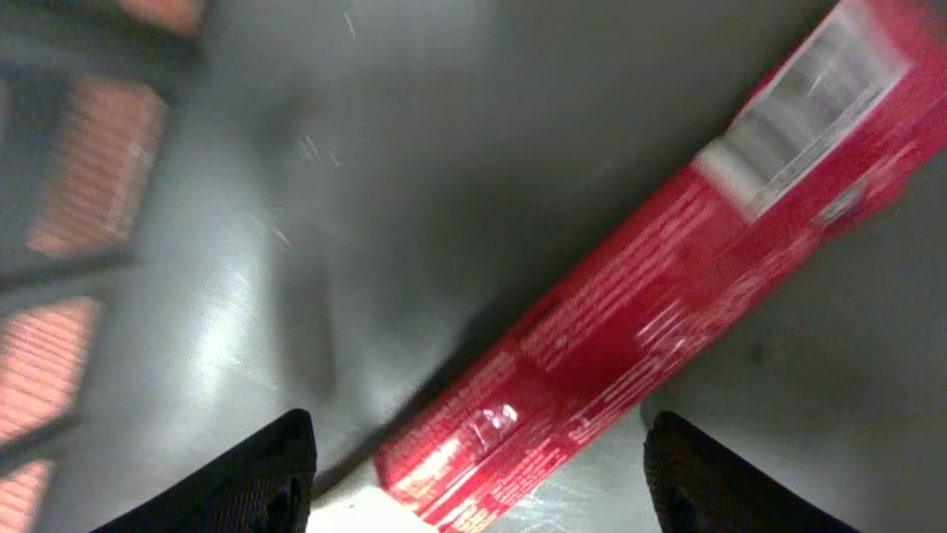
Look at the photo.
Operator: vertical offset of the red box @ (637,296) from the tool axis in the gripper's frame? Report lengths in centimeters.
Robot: up: 2.9
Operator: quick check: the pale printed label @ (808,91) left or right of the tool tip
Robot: right
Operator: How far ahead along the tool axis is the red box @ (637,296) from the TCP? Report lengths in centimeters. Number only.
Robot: 0.6
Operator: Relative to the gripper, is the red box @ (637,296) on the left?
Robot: no
